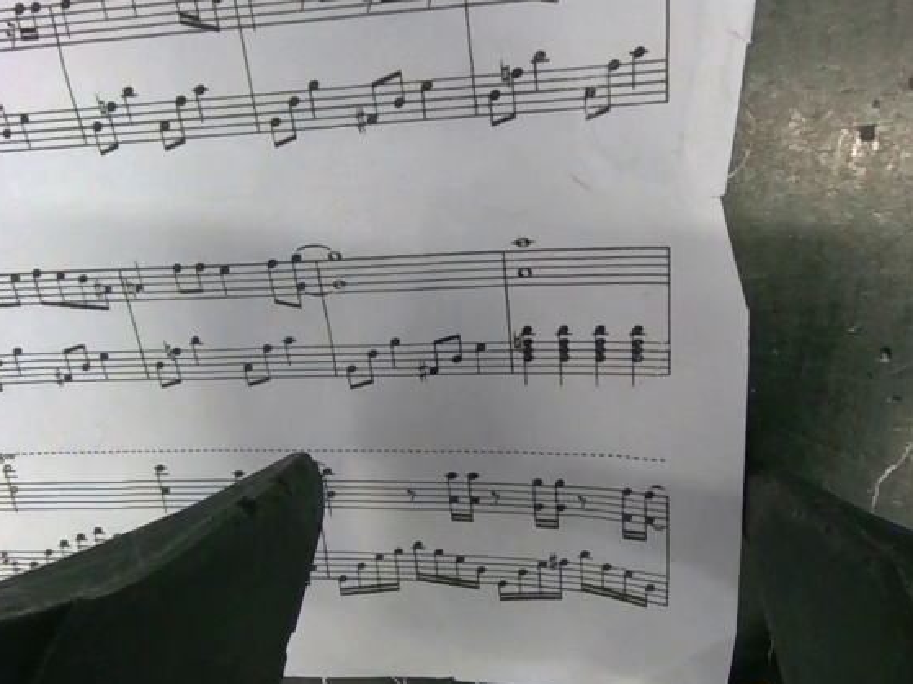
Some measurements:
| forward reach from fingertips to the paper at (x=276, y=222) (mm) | 38 |
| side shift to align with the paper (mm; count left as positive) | 53 |
